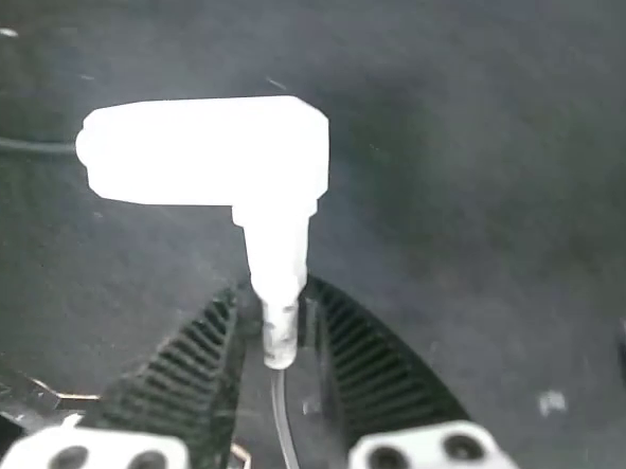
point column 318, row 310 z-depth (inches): 4.7
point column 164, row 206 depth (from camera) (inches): 6.5
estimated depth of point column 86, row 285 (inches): 7.6
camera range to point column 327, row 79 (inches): 5.2
